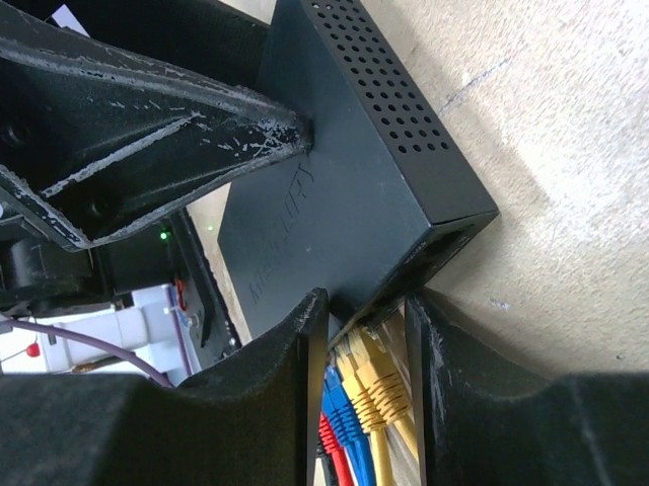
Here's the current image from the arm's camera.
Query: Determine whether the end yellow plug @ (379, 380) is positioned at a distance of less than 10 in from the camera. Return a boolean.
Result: true
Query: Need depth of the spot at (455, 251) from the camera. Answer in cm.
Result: 12.5
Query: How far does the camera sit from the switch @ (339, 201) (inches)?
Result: 5.3
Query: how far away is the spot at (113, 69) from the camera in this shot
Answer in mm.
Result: 120
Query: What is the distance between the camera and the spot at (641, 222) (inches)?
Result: 3.2
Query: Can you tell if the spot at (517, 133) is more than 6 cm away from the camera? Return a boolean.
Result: true
